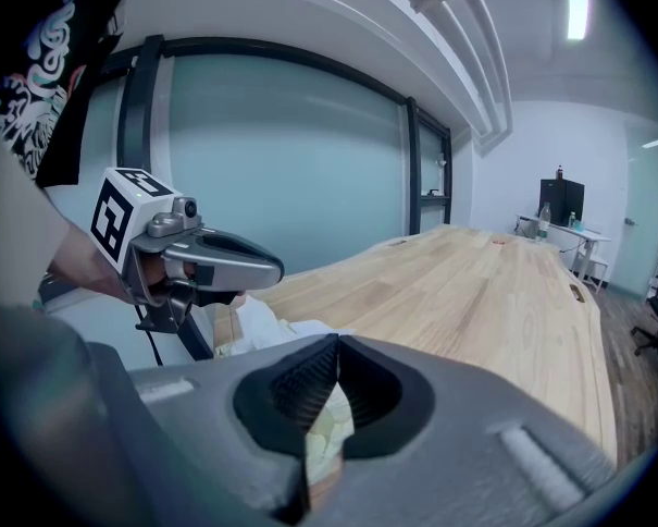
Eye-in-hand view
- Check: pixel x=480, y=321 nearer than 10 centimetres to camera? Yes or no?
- no
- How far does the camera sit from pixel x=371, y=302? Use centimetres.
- 33.4 centimetres
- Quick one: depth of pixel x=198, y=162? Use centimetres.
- 51.9 centimetres
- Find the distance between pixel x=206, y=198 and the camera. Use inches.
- 23.1 inches
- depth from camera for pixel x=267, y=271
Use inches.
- 5.7 inches
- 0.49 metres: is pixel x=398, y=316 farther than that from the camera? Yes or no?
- no
